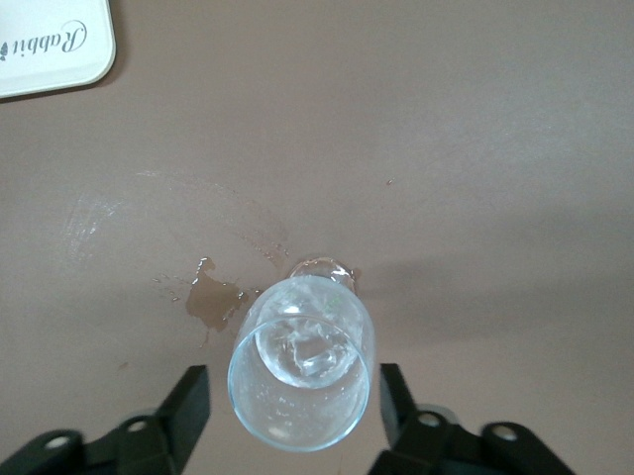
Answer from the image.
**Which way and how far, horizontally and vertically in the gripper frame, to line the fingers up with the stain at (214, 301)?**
8.9 cm to the left, then 2.5 cm down

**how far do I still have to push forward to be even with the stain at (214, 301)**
20.8 cm

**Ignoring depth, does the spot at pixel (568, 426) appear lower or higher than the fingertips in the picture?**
lower

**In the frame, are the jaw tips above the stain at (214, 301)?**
no

